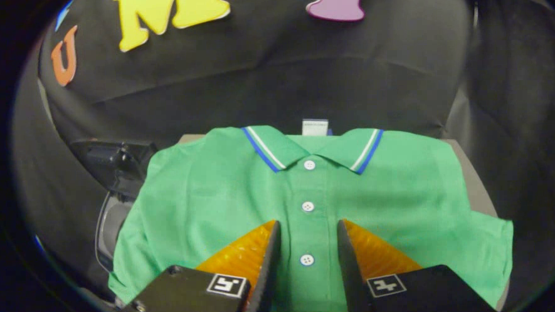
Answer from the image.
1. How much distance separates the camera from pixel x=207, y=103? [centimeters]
about 58.9cm
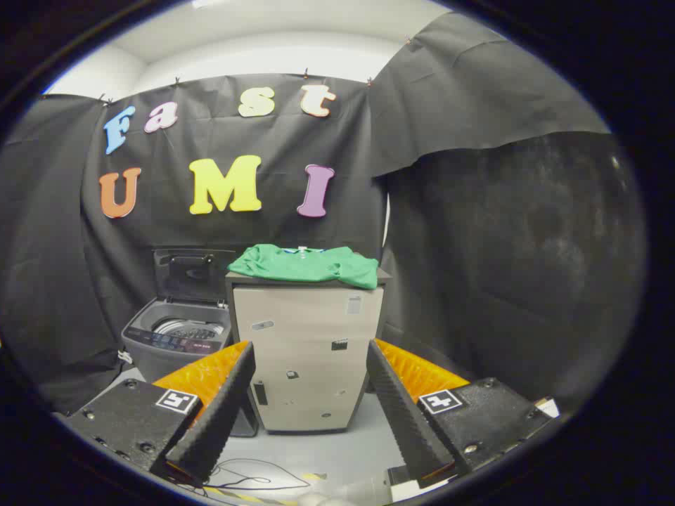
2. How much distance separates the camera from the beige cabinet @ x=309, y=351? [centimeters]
about 53.5cm
